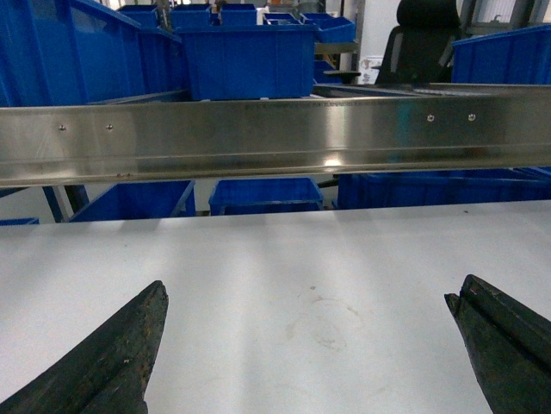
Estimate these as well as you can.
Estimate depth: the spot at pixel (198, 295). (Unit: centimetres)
About 39.3 centimetres.
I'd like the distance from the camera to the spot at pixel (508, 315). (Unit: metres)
About 0.081 metres.
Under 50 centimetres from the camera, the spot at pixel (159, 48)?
No.
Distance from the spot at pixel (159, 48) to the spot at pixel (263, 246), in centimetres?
About 65.0 centimetres.
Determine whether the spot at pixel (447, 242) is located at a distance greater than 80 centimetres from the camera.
No.
